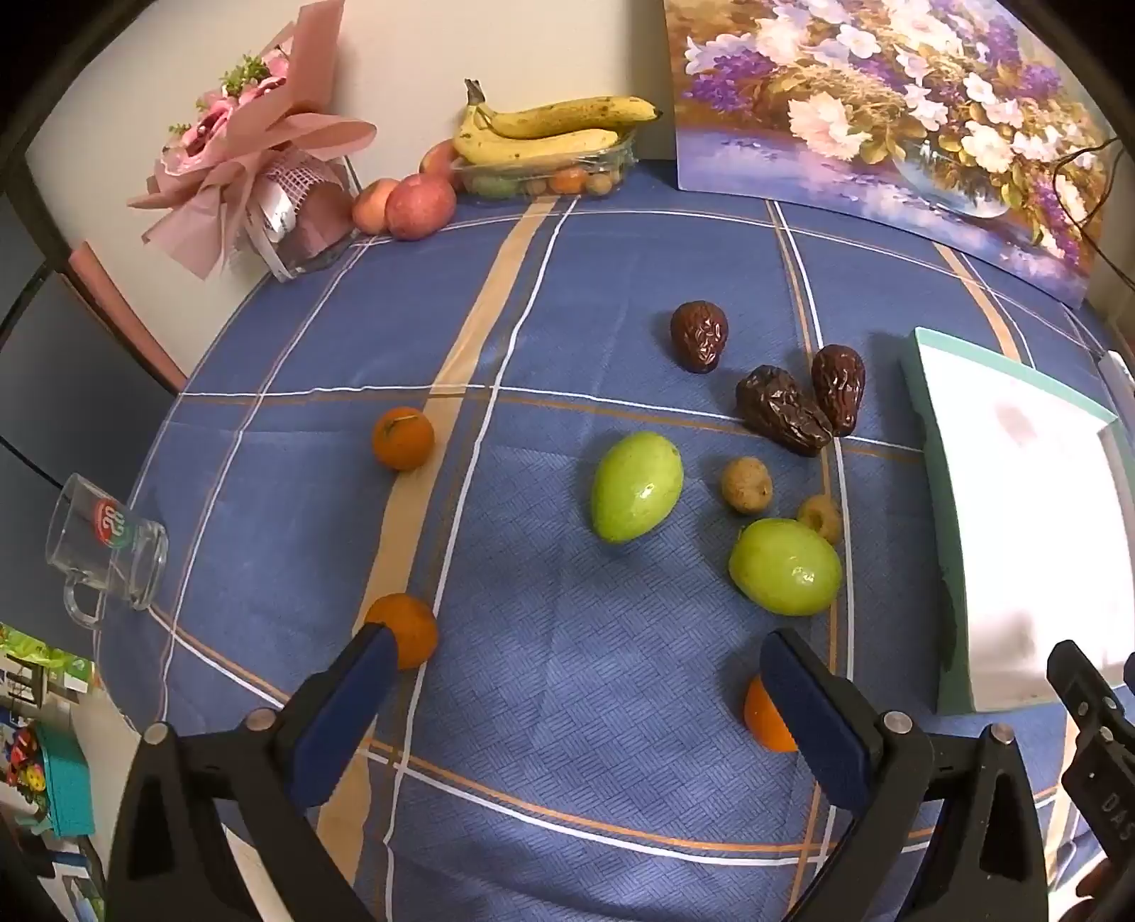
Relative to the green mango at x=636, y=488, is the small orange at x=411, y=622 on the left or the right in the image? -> left
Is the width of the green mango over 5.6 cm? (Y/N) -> N
